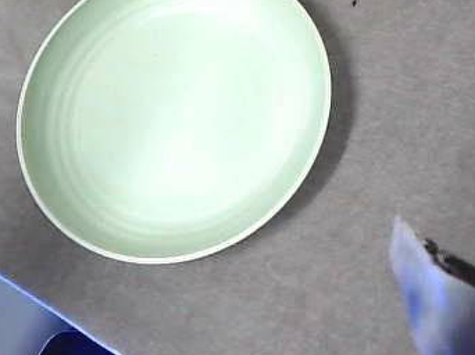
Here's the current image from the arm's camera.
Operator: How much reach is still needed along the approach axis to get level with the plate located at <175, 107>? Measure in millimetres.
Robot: 254 mm
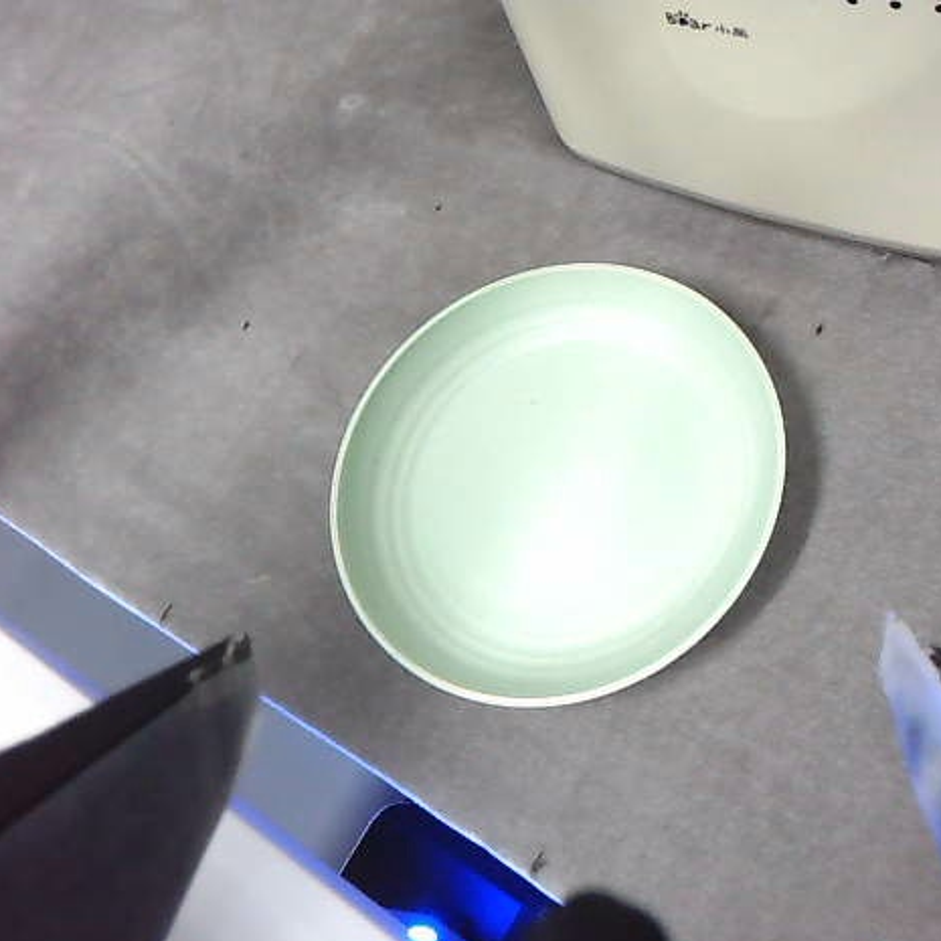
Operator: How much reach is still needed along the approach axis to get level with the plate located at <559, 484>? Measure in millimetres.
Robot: 252 mm
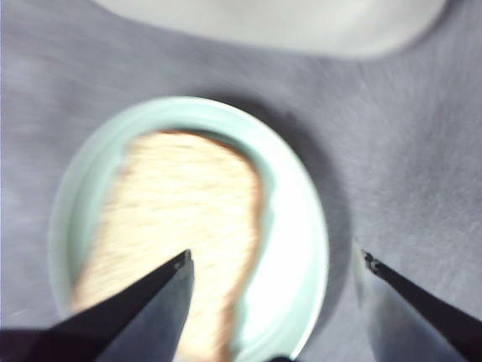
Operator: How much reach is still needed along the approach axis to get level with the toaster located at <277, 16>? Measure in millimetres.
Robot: 96 mm
